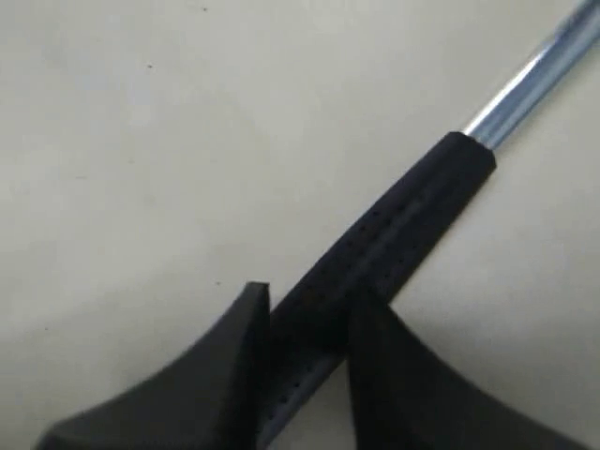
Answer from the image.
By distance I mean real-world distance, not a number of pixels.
distance from the spot at (x=288, y=177) to the spot at (x=386, y=196): 3.3cm
the spot at (x=272, y=258) distance from lens: 14.5cm
deeper object, the spot at (x=288, y=177) vs the spot at (x=472, y=361): the spot at (x=288, y=177)
the spot at (x=101, y=199) or the spot at (x=386, y=196) nearer camera: the spot at (x=386, y=196)
the spot at (x=307, y=247) depth value: 14.3cm
the spot at (x=457, y=289) camera distance: 13.1cm
